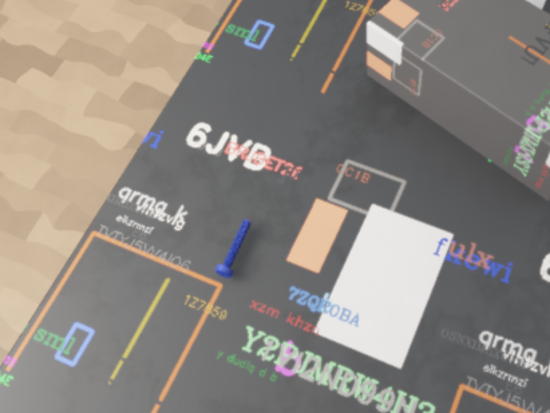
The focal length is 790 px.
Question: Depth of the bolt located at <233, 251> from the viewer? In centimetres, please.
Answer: 53.5cm

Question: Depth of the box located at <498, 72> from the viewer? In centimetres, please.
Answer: 50.7cm

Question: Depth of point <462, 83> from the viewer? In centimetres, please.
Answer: 50.7cm

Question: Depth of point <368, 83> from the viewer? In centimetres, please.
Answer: 59.0cm

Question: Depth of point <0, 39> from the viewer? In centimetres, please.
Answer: 157.1cm

